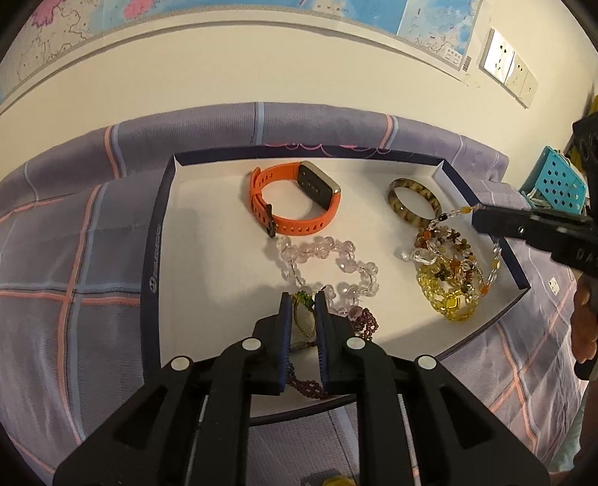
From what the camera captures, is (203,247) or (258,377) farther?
(203,247)

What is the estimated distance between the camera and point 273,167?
179mm

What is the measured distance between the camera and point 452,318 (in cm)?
14.2

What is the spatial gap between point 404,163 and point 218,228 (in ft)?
0.658

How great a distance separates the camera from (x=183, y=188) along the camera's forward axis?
17.3cm

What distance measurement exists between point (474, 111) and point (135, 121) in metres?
0.505

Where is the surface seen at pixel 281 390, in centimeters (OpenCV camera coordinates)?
(-0.6, 4.9, 6.6)

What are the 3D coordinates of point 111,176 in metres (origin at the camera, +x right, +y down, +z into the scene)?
(-0.215, -0.075, 0.194)

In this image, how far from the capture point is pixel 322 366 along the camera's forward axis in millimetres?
73

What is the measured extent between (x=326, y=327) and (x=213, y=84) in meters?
0.241

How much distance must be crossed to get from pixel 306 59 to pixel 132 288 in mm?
261

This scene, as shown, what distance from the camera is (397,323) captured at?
5.39 inches

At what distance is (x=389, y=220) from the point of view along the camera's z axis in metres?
0.190

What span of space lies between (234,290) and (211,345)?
36mm

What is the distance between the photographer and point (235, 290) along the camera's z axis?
0.439ft

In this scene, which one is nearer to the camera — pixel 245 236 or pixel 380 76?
pixel 245 236

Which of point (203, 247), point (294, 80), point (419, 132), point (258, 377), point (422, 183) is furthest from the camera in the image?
point (419, 132)

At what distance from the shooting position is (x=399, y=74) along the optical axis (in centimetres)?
21.7

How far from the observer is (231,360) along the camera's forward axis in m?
0.069

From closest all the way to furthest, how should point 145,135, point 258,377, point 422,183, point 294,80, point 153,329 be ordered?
point 258,377 → point 153,329 → point 145,135 → point 294,80 → point 422,183

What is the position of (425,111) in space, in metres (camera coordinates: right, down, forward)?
(0.187, -0.194, 0.268)

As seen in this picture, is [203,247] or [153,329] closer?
[153,329]

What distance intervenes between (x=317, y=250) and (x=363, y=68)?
0.222m
